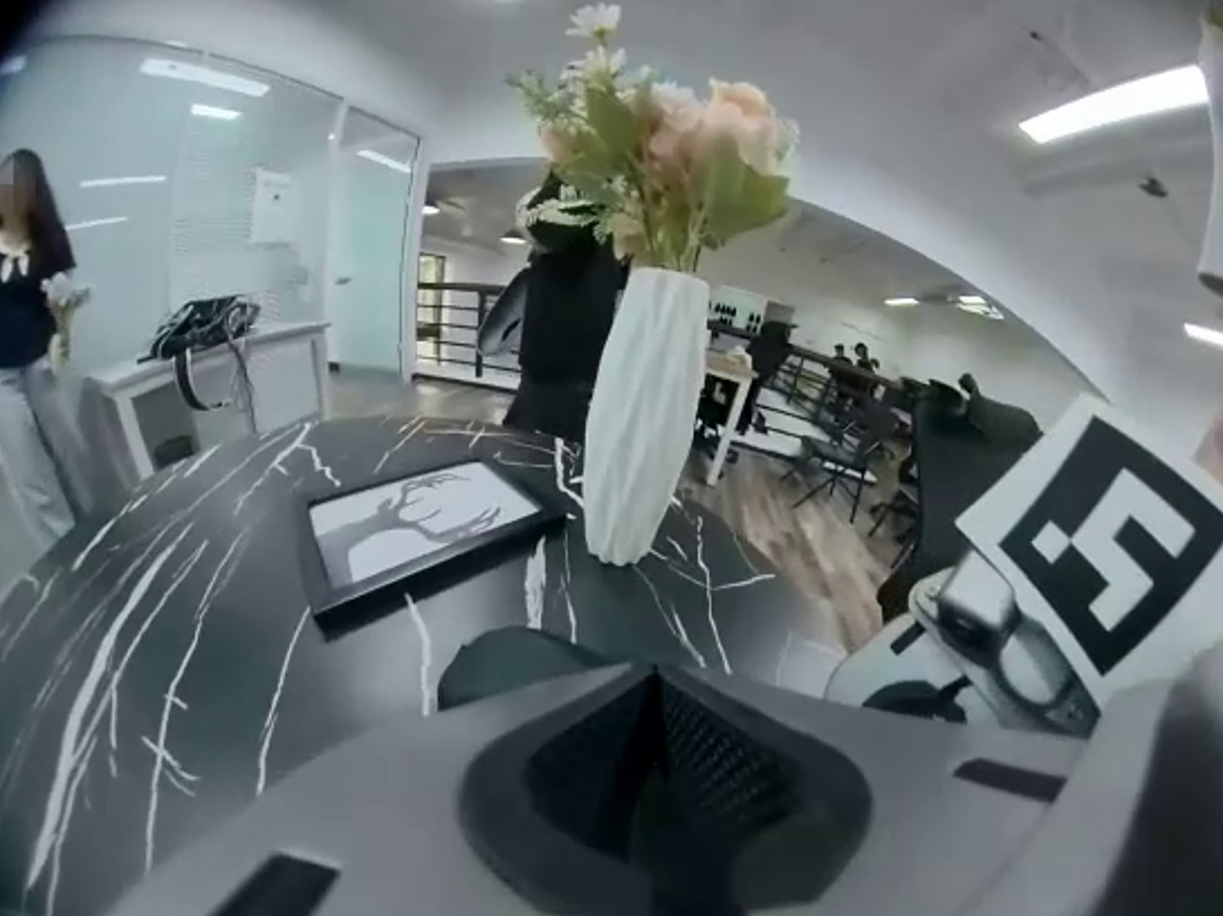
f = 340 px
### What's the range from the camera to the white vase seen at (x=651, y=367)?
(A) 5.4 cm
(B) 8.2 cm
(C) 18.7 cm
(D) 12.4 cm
C

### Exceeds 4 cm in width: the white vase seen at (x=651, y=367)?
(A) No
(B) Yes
B

